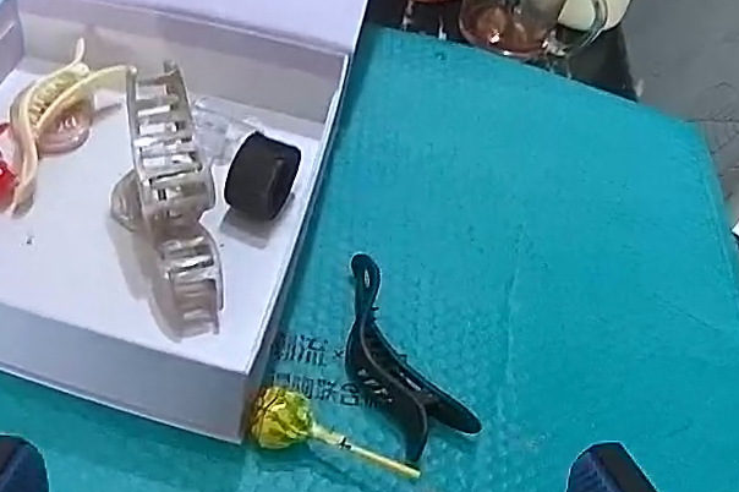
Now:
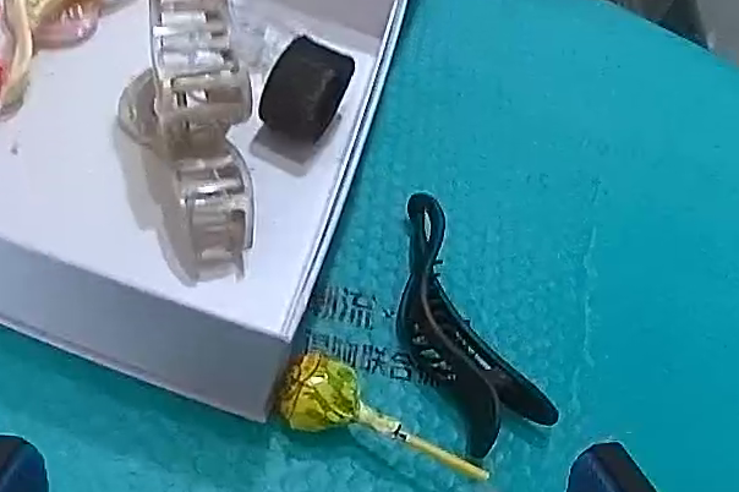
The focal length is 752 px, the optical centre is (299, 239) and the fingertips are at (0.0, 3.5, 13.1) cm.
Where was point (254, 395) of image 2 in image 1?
[230, 423]
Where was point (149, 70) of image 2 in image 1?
[133, 171]
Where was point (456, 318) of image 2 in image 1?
[392, 353]
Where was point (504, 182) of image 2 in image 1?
[436, 237]
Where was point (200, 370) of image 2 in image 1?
[185, 405]
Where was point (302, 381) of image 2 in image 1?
[266, 407]
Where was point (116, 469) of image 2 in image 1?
[124, 484]
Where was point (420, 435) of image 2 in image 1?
[365, 447]
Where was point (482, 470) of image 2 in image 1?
[419, 472]
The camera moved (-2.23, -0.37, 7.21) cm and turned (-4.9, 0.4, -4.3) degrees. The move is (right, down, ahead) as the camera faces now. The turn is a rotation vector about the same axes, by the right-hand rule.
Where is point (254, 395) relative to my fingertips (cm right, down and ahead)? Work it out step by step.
In image 1: (230, 423)
Lens distortion: small
Corrected for the turn = (230, 423) rotated by (4.9, -0.4, 4.3) degrees = (215, 350)
Parallax in y = 350 - 395 = -45 px
Pixels from centre = 350 - 239 = 111 px
Depth = (focal length · move down - pixels from centre · move ahead) / parallax = (752 · (-0.37) - 111 · 7.21) / (-45) = (-278.24 - 800.31) / (-45) = -1078.55 / (-45) = 24.0 cm
Right of the camera = (x - centre x) · depth / focal length = (254 - 299) · 24.0 / 752 = -1.4 cm
Down from the camera = (y - centre y) · depth / focal length = (395 - 239) · 24.0 / 752 = 5.0 cm
From the fingertips = (right, down, depth) - fingertips = (-1.4, 5.0, 24.0) - (0.0, 3.5, 13.1) = (-1.4, 1.5, 10.9) cm
Would the fingertips close on that exact spot? no
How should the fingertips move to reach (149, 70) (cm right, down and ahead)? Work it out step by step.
In image 1: (133, 171)
Lens distortion: too large to triangulate
Estimated depth ≈ 31.0 cm
Right of the camera ≈ -6.4 cm
Down from the camera ≈ -7.2 cm
From the fingertips = (right, down, depth) - fingertips = (-6.4, -7.2, 31.0) - (0.0, 3.5, 13.1) = (-6.4, -10.7, 17.9) cm
Would the fingertips close on that exact spot? no
